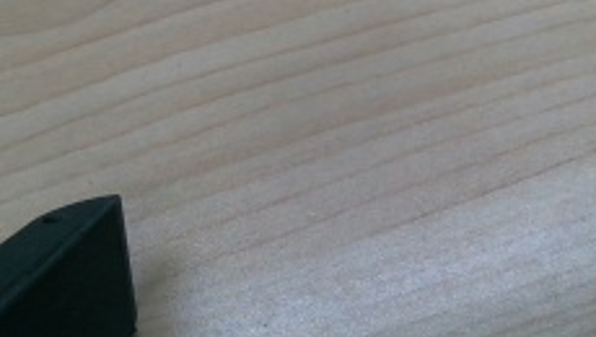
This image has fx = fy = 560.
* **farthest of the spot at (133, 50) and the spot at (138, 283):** the spot at (133, 50)
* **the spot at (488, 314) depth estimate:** 4.1 inches
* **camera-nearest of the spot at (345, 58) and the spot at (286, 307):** the spot at (286, 307)
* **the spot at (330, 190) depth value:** 4.6 inches
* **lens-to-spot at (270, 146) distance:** 4.8 inches
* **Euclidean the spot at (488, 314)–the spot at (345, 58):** 2.5 inches
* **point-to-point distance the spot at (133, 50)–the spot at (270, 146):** 1.6 inches
